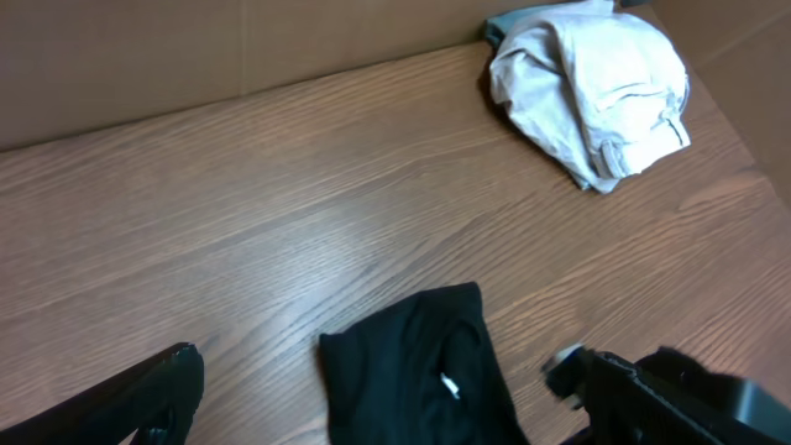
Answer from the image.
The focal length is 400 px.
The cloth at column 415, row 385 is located 37.6 cm from the end effector's fingertips.
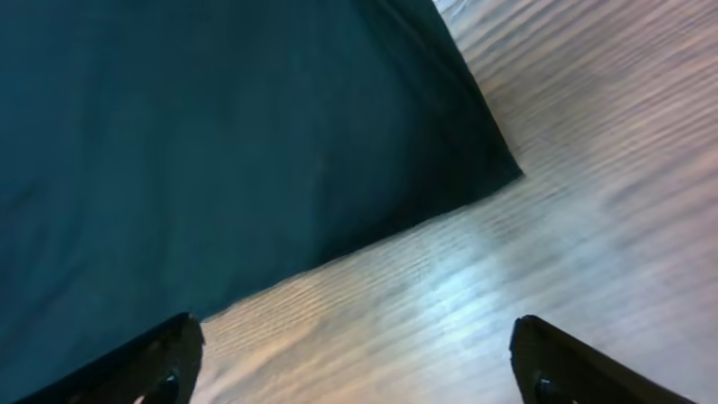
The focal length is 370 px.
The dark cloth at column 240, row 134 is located 11.4 cm from the end effector's fingertips.
